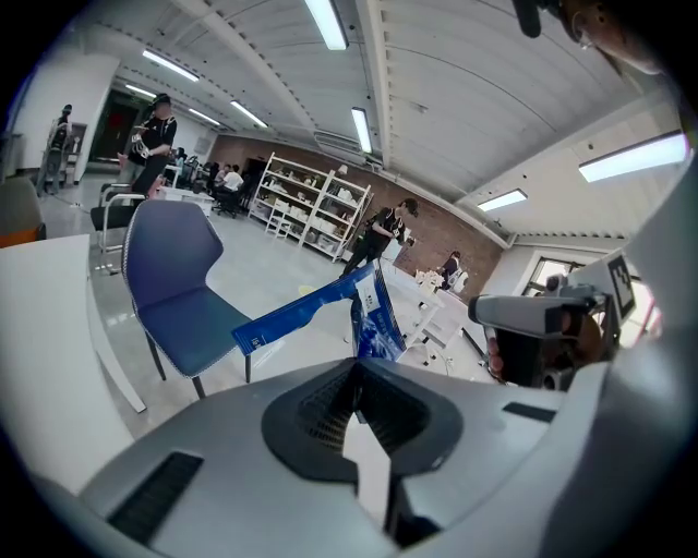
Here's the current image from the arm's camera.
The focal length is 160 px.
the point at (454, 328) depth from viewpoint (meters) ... 1.6
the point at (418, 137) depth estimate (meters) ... 2.2
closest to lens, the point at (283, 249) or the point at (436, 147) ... point at (436, 147)
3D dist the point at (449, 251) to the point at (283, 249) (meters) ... 4.0
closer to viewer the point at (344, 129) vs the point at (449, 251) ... point at (344, 129)
